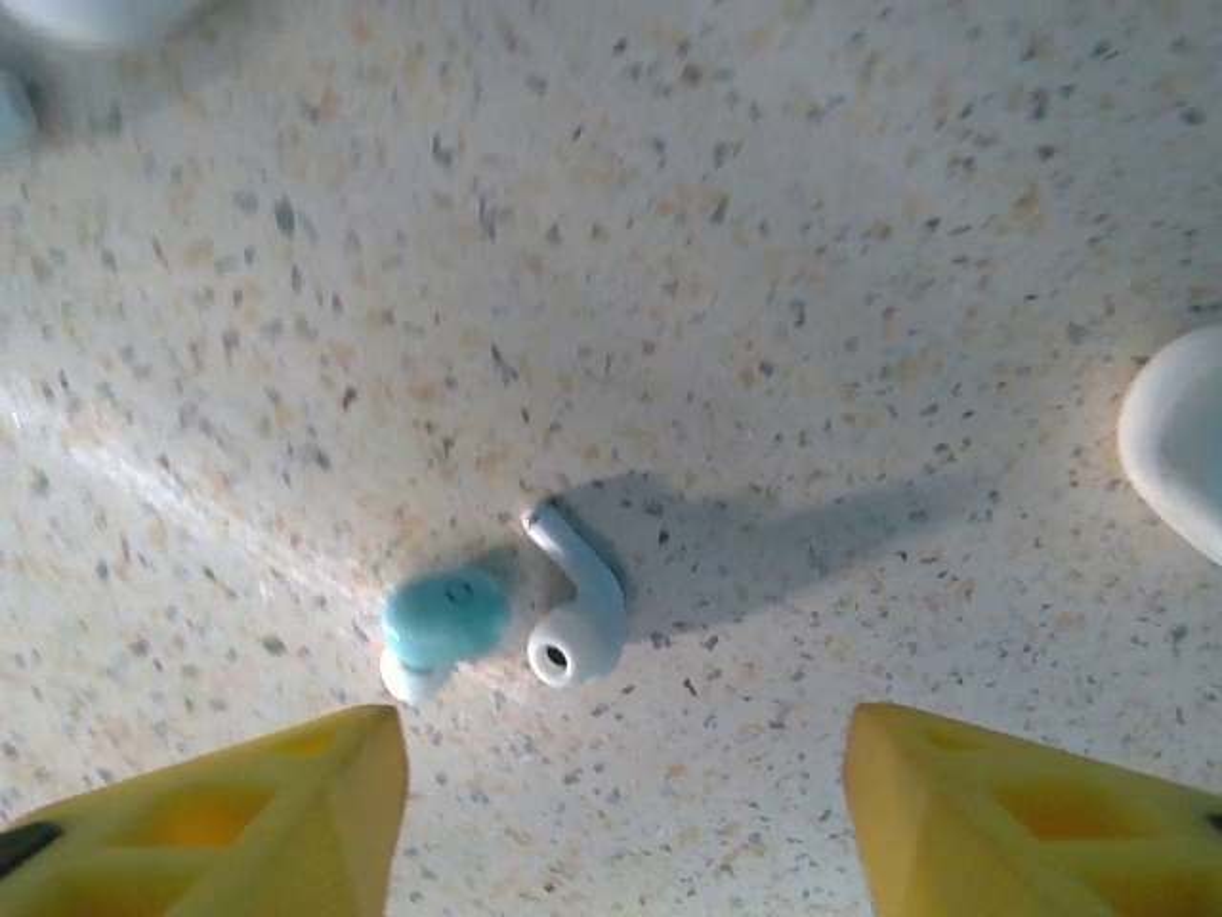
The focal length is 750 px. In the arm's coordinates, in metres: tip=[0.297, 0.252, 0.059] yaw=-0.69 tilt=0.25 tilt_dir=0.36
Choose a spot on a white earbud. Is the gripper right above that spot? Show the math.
White earbud: at (575, 648)
Spot straight below the gripper: (596, 619)
Error right in the image: about -0.004 m
Error up in the image: about -0.003 m
Image right, in the arm's axes = (cos(yaw), sin(yaw)) = (cos(-0.69), sin(-0.69)) = (0.771, -0.637)
Image up, in the arm's axes = (-sin(yaw), cos(yaw)) = (0.637, 0.771)
Move = error right * image right + error up * image up = -0.004 * (0.771, -0.637) + (-0.003) * (0.637, 0.771) = (-0.005, 0.000) m
New position = tip + move = (0.297, 0.252) + (-0.005, 0.000) = (0.292, 0.252) m
Distance to move = sqrt((-0.005)^2 + 0.000^2) = 0.005 m
Lined up (within 0.02 m)? 0.005 < 0.02, so yes
